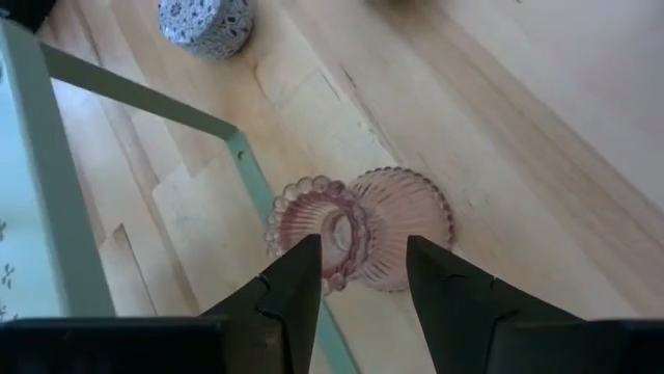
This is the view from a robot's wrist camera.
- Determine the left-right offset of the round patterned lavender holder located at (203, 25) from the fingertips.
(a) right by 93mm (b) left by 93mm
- (b) left by 93mm
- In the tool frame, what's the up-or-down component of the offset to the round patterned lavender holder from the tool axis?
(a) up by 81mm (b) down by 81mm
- (a) up by 81mm
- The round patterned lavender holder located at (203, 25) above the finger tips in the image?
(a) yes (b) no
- (a) yes
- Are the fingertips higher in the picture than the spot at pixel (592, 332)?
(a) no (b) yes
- (b) yes
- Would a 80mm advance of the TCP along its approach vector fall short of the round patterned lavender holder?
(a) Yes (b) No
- (a) Yes
